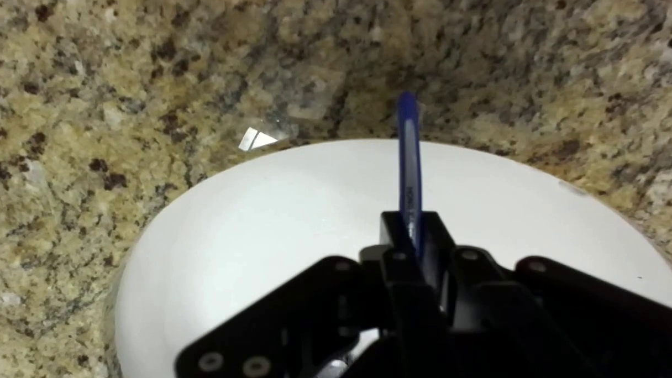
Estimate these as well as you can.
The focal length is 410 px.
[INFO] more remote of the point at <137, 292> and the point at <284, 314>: The point at <137, 292>
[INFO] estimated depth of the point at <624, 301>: 103 millimetres
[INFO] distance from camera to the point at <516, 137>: 205 millimetres
